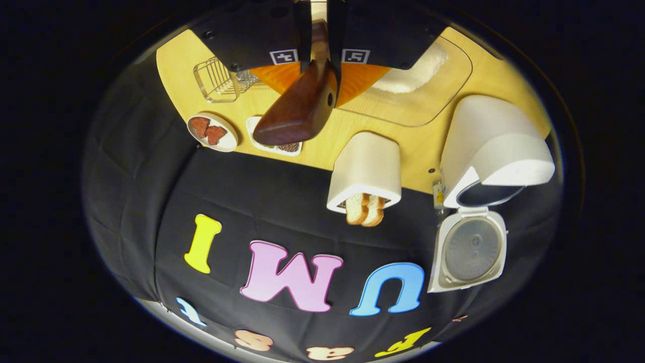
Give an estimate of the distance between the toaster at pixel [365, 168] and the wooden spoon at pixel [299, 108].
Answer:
256 millimetres.
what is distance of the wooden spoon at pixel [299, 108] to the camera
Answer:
62 millimetres.
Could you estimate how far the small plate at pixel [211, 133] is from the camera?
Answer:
407 millimetres.
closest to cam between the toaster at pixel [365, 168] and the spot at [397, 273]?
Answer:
The toaster at pixel [365, 168].
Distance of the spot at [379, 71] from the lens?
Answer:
74 millimetres.
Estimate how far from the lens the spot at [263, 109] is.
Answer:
327 millimetres.
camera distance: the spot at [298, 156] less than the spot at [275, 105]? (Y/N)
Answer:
N.
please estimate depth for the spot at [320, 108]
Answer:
69 millimetres.
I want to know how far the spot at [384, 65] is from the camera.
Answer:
62 millimetres.
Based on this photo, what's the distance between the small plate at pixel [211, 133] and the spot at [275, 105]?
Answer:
487 millimetres.
